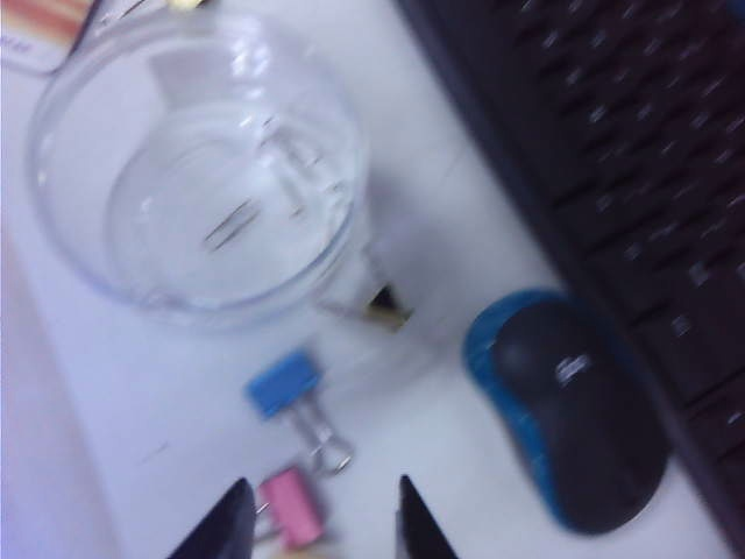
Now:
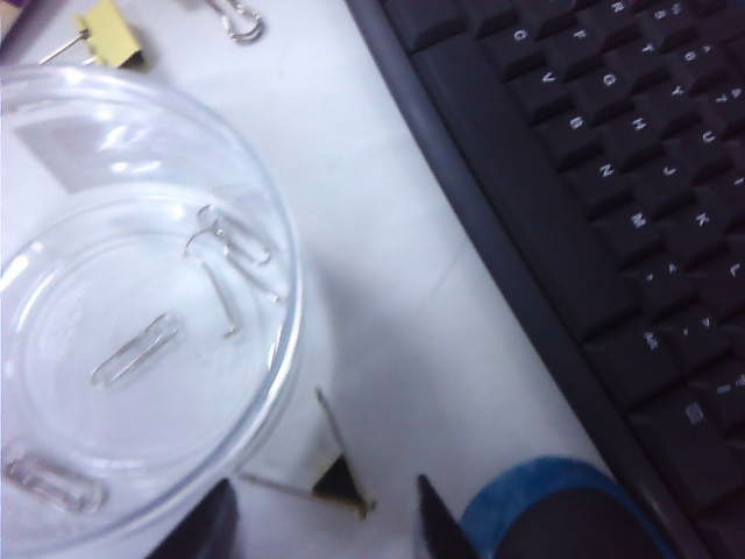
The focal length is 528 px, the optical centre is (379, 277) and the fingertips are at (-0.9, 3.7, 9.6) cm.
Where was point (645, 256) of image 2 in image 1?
[598, 143]
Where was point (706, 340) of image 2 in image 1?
[643, 201]
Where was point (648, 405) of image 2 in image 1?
[600, 250]
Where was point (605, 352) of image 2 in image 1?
[568, 212]
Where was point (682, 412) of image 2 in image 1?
[624, 252]
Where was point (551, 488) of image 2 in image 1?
[526, 304]
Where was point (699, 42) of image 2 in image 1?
out of view
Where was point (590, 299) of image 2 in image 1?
[558, 176]
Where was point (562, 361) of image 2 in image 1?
[539, 222]
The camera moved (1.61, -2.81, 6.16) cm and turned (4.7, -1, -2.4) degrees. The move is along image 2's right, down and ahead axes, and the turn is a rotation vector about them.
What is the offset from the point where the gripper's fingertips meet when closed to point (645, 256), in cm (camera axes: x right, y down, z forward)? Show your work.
In image 1: (598, 143)
Lens distortion: small
Without the rotation = (598, 143) rotated by (-4.7, 1, 2.4) degrees = (610, 197)
Disparity in y = 197 - 256 = -59 px
Pixels from centre = 197 - 277 = -80 px
Depth = (focal length · move down - pixels from centre · move ahead) / disparity = (528 · (-2.81) - (-80) · 6.16) / (-59) = (-1483.68 - (-492.8)) / (-59) = -990.88 / (-59) = 16.8 cm
Right of the camera = (x - centre x) · depth / focal length = (645 - 379) · 16.8 / 528 = 8.5 cm
Down from the camera = (y - centre y) · depth / focal length = (256 - 277) · 16.8 / 528 = -0.7 cm
Offset = (right, down, depth) - fingertips = (8.5, -0.7, 16.8) - (-0.9, 3.7, 9.6) = (9.4, -4.4, 7.2) cm
Would closing now pinch that exact spot? no
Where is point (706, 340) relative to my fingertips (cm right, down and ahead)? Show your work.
In image 1: (643, 201)
Lens distortion: small
Without the rotation = (643, 201) rotated by (-4.7, 1, 2.4) degrees = (655, 256)
Disparity in y = 256 - 340 = -84 px
Pixels from centre = 256 - 277 = -21 px
Depth = (focal length · move down - pixels from centre · move ahead) / disparity = (528 · (-2.81) - (-21) · 6.16) / (-84) = (-1483.68 - (-129.36)) / (-84) = -1354.32 / (-84) = 16.1 cm
Right of the camera = (x - centre x) · depth / focal length = (706 - 379) · 16.1 / 528 = 10.0 cm
Down from the camera = (y - centre y) · depth / focal length = (340 - 277) · 16.1 / 528 = 1.9 cm
Offset = (right, down, depth) - fingertips = (10.0, 1.9, 16.1) - (-0.9, 3.7, 9.6) = (10.9, -1.8, 6.5) cm
Would closing now pinch that exact spot? no
